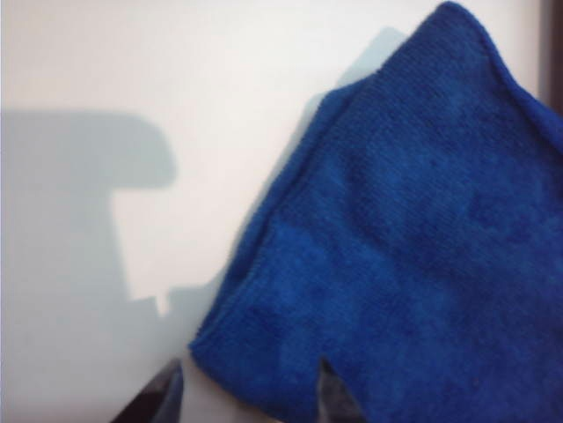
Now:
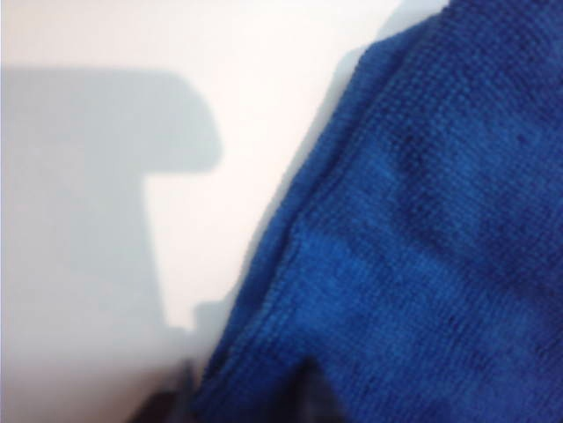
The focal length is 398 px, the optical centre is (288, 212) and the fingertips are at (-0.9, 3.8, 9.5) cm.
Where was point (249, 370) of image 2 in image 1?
[236, 320]
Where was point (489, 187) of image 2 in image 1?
[410, 195]
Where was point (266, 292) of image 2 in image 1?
[250, 265]
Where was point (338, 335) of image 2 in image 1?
[304, 301]
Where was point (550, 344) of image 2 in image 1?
[461, 318]
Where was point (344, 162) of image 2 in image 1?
[308, 173]
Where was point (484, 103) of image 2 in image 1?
[403, 136]
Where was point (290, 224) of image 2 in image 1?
[269, 217]
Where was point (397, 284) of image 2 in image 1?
[347, 266]
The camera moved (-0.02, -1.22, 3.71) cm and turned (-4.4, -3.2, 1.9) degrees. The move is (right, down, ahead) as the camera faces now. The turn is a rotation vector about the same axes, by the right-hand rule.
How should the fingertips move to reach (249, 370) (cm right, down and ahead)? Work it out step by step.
Match in image 1: (236, 320)
Lens distortion: small
Corrected for the turn = (236, 320) rotated by (4.4, 3.2, -1.9) degrees = (262, 289)
Parallax in y = 289 - 370 = -81 px
Pixels from centre = 289 - 212 = 77 px
Depth = (focal length × move down - pixels from centre × move ahead) / parallax = (398 × (-1.22) - 77 × 3.71) / (-81) = (-485.56 - 285.67) / (-81) = -771.23 / (-81) = 9.5 cm
Right of the camera = (x - centre x) × depth / focal length = (249 - 288) × 9.5 / 398 = -0.9 cm
Down from the camera = (y - centre y) × depth / focal length = (370 - 212) × 9.5 / 398 = 3.8 cm
From the fingertips = (right, down, depth) - fingertips = (-0.9, 3.8, 9.5) - (-0.9, 3.8, 9.5) = (0.0, 0.0, 0.0) cm
If I closed now, would that point be between the fingertips? yes
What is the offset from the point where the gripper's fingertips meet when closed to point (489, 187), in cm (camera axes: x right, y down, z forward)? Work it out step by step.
Match in image 1: (410, 195)
Lens distortion: small
Corrected for the turn = (410, 195) rotated by (4.4, 3.2, -1.9) degrees = (435, 159)
Parallax in x = 435 - 489 = -54 px
Pixels from centre = 435 - 288 = 147 px
Depth = (focal length × move right - pixels from centre × move ahead) / parallax = (398 × (-0.02) - 147 × 3.71) / (-54) = (-7.96 - 545.37) / (-54) = -553.33 / (-54) = 10.2 cm
Right of the camera = (x - centre x) × depth / focal length = (489 - 288) × 10.2 / 398 = 5.2 cm
Down from the camera = (y - centre y) × depth / focal length = (187 - 212) × 10.2 / 398 = -0.6 cm
From the fingertips = (right, down, depth) - fingertips = (5.2, -0.6, 10.2) - (-0.9, 3.8, 9.5) = (6.1, -4.4, 0.7) cm
If I closed now, would that point be between the fingertips? no
